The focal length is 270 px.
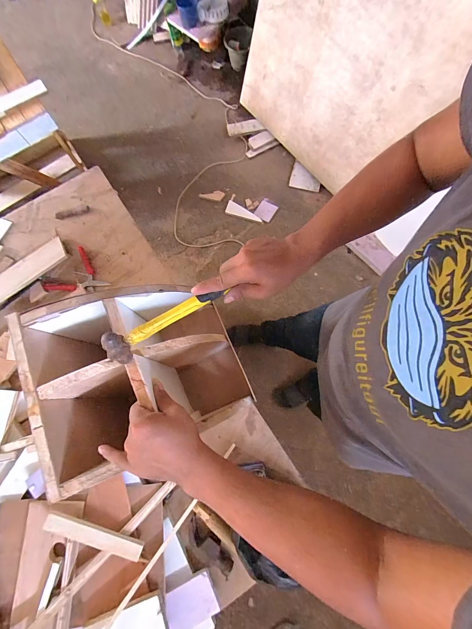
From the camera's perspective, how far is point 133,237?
81.1 centimetres

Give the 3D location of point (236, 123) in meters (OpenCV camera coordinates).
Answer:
(0.006, -1.225, 1.742)

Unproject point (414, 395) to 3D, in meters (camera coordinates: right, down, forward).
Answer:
(0.188, 0.086, 0.286)

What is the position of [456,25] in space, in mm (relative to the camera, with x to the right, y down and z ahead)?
(732, -959, 900)

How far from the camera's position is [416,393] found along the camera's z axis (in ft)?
0.93

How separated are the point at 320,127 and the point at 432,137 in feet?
4.75

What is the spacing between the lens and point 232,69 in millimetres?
1877

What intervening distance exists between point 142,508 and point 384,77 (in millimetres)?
1662

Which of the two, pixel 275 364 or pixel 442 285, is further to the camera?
pixel 275 364

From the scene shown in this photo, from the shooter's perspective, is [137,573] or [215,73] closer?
[137,573]

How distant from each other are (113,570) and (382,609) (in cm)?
56.5

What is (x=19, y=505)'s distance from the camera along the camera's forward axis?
59.4 cm

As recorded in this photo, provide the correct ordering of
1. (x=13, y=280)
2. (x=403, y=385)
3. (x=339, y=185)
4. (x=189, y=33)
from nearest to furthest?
(x=403, y=385) → (x=13, y=280) → (x=339, y=185) → (x=189, y=33)

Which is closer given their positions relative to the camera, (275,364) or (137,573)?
(137,573)

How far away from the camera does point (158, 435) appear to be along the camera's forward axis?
338 millimetres

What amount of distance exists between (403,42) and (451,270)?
1263 mm

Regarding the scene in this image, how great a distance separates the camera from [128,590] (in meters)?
0.54

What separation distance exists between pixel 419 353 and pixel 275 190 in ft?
5.34

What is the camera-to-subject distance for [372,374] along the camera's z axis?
1.175 feet

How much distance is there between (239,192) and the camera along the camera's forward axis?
1693 mm

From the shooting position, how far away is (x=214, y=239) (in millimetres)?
1645

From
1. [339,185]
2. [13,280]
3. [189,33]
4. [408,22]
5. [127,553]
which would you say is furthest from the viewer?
[189,33]

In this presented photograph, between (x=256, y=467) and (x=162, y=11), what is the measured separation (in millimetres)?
2802
